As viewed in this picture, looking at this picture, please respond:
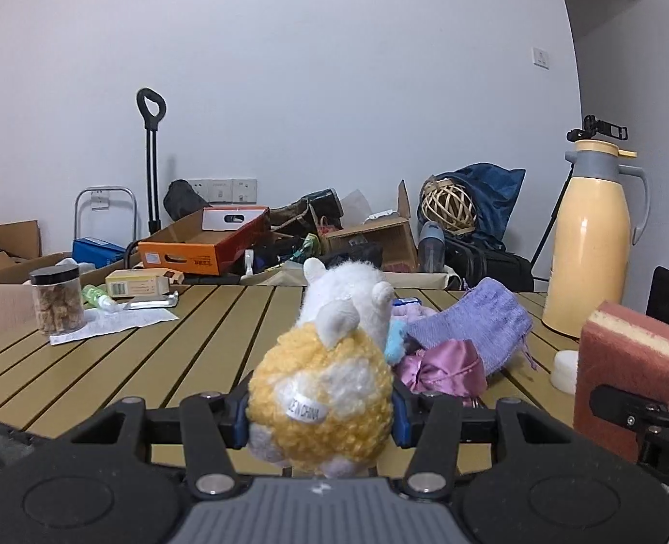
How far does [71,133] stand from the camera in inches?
44.54

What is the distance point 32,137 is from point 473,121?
188.6cm

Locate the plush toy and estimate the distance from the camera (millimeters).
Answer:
(325,392), 107 millimeters

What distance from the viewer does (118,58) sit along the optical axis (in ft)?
3.615

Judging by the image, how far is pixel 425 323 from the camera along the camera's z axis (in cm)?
38.3

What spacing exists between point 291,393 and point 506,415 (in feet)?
0.211

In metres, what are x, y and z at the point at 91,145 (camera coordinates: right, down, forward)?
(-0.972, -0.526, 1.155)

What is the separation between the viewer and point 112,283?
60.1 centimetres

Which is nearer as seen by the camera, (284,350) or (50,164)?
(284,350)

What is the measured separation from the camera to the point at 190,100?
1179mm

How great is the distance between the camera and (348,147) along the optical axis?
125.8 cm

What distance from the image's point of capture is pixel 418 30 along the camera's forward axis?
1.196m

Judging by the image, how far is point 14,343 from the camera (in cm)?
36.6

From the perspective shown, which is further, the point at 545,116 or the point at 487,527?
the point at 545,116

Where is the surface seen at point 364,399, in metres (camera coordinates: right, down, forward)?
(0.010, 0.041, 0.110)

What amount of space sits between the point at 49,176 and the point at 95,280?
0.825 metres

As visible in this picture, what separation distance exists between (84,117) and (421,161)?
4.503 feet

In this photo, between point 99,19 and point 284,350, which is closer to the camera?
point 284,350
